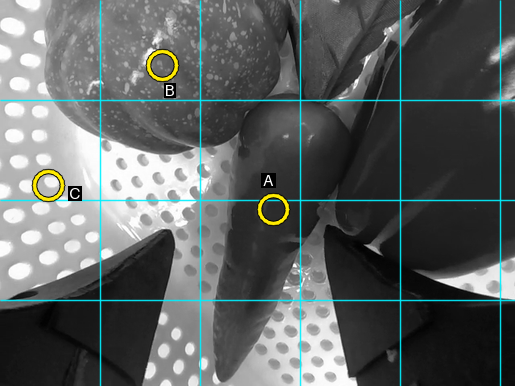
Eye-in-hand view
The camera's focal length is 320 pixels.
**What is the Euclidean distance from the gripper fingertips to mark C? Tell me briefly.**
From the end effector fingertips to mark C it is 98 millimetres.

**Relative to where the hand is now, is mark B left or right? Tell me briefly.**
To grasp mark B, the jaws have to slide left.

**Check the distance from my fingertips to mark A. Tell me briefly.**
Mark A lies roughly 35 millimetres from the fingertips.

